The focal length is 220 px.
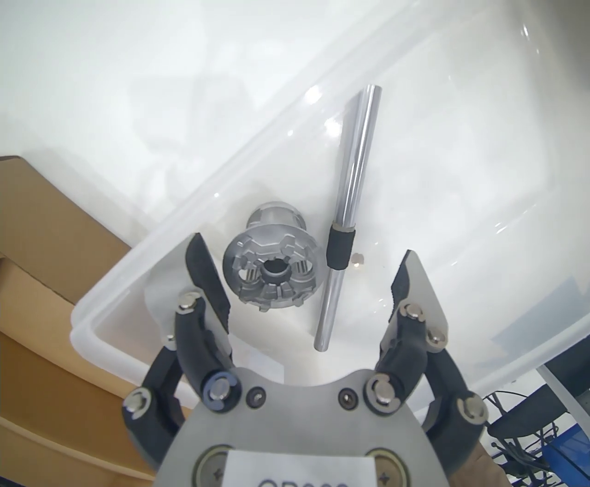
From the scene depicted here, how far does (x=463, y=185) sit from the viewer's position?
164 mm

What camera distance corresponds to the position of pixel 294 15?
4.26 inches

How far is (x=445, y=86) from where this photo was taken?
0.429 ft

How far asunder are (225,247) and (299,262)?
81mm

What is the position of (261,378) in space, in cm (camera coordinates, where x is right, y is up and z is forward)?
(-0.8, -3.9, 6.4)

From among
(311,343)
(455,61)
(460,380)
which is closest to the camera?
(460,380)

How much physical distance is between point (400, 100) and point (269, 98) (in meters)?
0.08

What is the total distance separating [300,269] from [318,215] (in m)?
0.06

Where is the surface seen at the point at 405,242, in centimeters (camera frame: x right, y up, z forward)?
(9.8, 0.3, 18.6)

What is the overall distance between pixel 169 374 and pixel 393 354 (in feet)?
0.26

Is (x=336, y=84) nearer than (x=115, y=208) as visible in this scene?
Yes

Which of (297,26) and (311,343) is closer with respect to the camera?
(297,26)

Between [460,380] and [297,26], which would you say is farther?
[297,26]

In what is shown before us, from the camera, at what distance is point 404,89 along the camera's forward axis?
130 mm

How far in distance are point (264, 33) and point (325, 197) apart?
0.10m

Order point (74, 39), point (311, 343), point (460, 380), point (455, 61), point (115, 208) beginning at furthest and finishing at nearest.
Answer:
1. point (311, 343)
2. point (115, 208)
3. point (455, 61)
4. point (74, 39)
5. point (460, 380)

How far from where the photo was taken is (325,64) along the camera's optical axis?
120 millimetres

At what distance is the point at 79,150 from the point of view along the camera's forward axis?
0.13 metres

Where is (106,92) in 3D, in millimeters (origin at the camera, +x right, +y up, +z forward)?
(-105, 88, 117)

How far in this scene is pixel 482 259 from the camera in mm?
201

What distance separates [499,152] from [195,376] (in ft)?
0.76

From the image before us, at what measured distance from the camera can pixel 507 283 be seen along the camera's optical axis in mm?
220

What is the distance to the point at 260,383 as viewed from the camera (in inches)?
2.48
